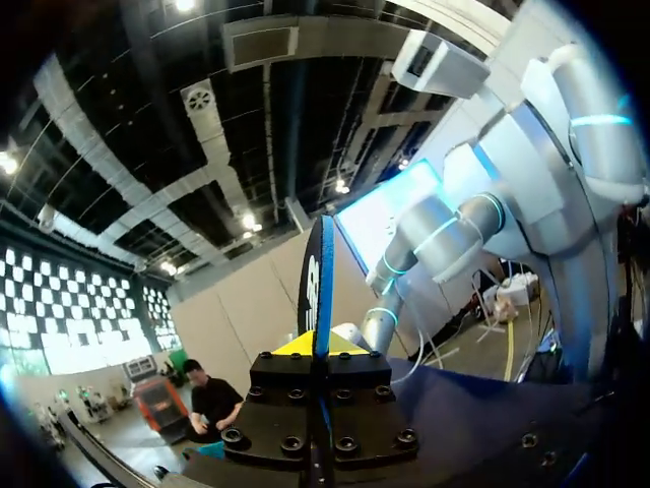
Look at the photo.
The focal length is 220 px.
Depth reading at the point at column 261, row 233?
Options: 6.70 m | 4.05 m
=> 6.70 m
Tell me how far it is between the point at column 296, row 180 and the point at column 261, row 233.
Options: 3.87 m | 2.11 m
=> 2.11 m
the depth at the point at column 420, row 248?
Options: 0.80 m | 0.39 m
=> 0.39 m
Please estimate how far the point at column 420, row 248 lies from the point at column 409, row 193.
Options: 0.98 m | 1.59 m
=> 1.59 m
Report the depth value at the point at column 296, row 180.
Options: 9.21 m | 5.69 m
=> 5.69 m
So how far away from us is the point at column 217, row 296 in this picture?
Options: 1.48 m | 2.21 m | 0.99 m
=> 2.21 m
